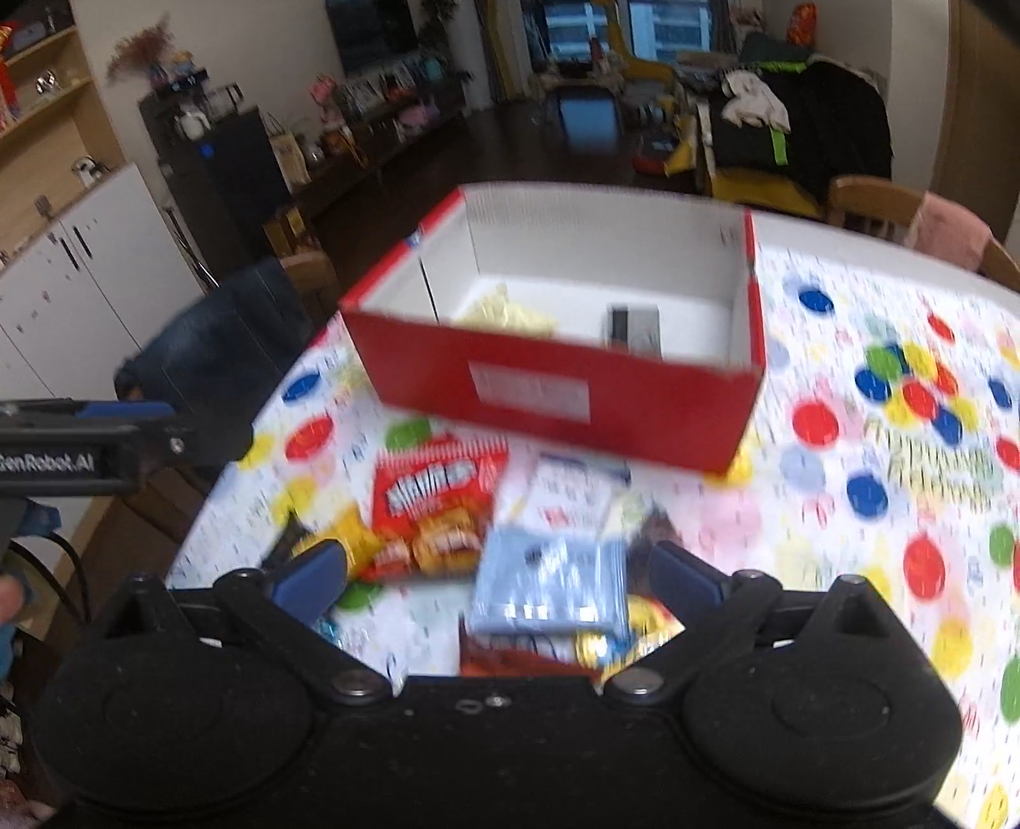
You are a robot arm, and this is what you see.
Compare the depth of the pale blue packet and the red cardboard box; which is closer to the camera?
The pale blue packet.
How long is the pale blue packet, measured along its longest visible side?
About 8.3 cm.
